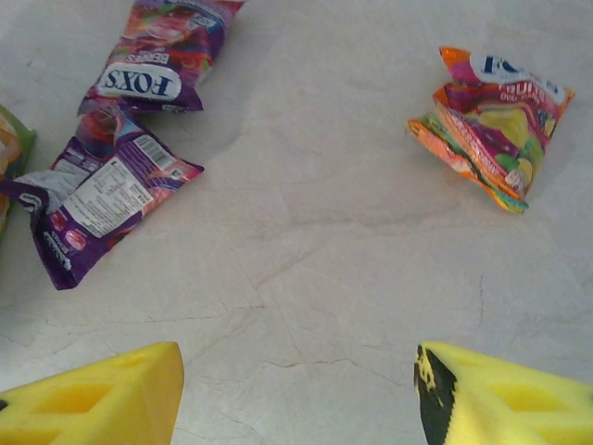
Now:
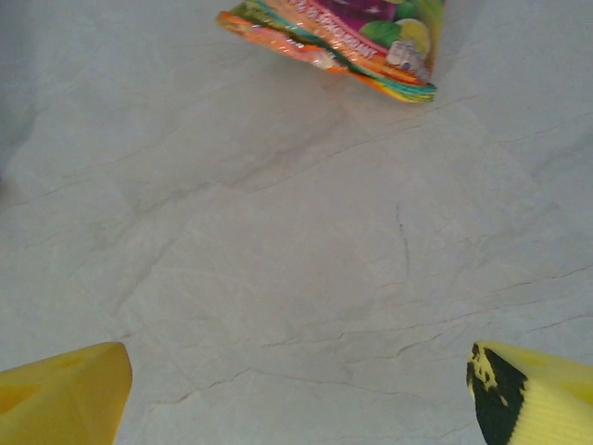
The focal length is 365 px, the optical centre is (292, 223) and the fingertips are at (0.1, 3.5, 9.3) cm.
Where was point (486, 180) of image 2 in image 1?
[548, 278]
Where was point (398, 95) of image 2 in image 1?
[502, 203]
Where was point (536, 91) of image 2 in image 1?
out of view
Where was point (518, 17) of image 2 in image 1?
[590, 179]
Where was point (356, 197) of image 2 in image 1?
[454, 261]
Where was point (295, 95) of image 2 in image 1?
[426, 180]
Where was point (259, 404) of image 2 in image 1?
[348, 387]
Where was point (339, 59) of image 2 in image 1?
[473, 169]
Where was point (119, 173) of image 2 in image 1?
[287, 192]
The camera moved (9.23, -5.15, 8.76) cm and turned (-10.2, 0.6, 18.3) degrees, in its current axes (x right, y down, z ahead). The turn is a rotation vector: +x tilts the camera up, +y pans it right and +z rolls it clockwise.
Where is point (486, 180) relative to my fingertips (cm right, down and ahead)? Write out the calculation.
In image 1: (548, 278)
Lens distortion: small
With the camera's turn undone = (548, 278) rotated by (10.2, -0.6, -18.3) degrees = (539, 131)
Parallax in x = 539 - 486 = 53 px
Pixels from centre = 539 - 292 = 247 px
Depth = (focal length * move right - pixels from centre * move ahead) / parallax = (365 * 9.23 - 247 * 8.76) / 53 = (3368.95 - 2163.72) / 53 = 1205.23 / 53 = 22.7 cm
Right of the camera ~ 12.2 cm
Down from the camera ~ -2.7 cm
From the fingertips = (right, down, depth) - fingertips = (12.2, -2.7, 22.7) - (0.1, 3.5, 9.3) = (12.1, -6.2, 13.4) cm
Is that point where the fingertips would close? no
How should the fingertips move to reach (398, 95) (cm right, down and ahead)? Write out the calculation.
In image 1: (502, 203)
Lens distortion: small
With the camera's turn undone = (502, 203) rotated by (10.2, -0.6, -18.3) degrees = (478, 70)
Parallax in x = 478 - 398 = 80 px
Pixels from centre = 478 - 292 = 186 px
Depth = (focal length * move right - pixels from centre * move ahead) / parallax = (365 * 9.23 - 186 * 8.76) / 80 = (3368.95 - 1629.36) / 80 = 1739.59 / 80 = 21.7 cm
Right of the camera = (x - centre x) * depth / focal length = (398 - 292) * 21.7 / 365 = 6.3 cm
Down from the camera = (y - centre y) * depth / focal length = (95 - 223) * 21.7 / 365 = -7.6 cm
From the fingertips = (right, down, depth) - fingertips = (6.3, -7.6, 21.7) - (0.1, 3.5, 9.3) = (6.2, -11.1, 12.4) cm
Is that point where the fingertips would close? no
